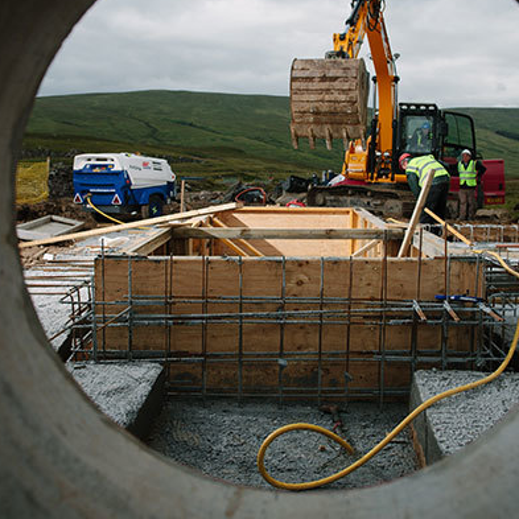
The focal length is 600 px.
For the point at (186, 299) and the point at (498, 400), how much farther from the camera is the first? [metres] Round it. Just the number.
0.8
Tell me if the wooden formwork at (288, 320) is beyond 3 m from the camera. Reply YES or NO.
YES
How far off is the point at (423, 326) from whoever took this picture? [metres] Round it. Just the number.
4.9
